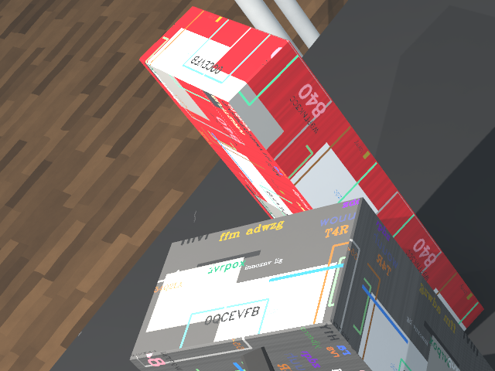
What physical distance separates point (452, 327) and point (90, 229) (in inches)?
65.95

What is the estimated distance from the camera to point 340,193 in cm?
56.4

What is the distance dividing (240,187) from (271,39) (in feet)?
0.992

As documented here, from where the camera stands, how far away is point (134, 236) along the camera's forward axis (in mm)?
2054

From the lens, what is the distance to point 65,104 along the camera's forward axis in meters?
2.534

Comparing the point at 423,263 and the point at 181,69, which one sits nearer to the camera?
the point at 181,69

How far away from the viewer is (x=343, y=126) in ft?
1.816

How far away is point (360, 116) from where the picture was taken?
808 millimetres

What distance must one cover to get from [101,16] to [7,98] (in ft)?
0.900

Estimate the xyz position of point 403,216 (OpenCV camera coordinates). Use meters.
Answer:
(0.074, 0.014, 0.586)

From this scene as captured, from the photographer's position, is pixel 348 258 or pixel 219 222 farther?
pixel 219 222

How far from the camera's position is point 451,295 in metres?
0.617

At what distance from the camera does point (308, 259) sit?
0.463m

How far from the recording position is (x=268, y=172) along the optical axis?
570 millimetres

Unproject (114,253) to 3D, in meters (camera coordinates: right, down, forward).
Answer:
(-0.221, 0.113, 2.053)

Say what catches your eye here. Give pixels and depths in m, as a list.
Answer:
- box (288, 135): 0.540 m

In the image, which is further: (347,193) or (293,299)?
(347,193)

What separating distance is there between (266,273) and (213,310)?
0.025 m
